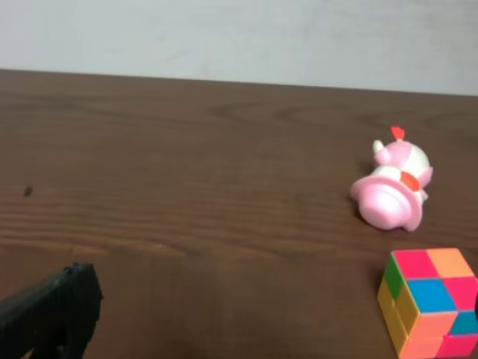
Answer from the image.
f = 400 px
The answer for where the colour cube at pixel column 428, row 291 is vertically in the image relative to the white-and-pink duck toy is down.
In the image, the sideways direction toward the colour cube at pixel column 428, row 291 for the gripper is right.
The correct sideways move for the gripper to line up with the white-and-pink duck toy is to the right.
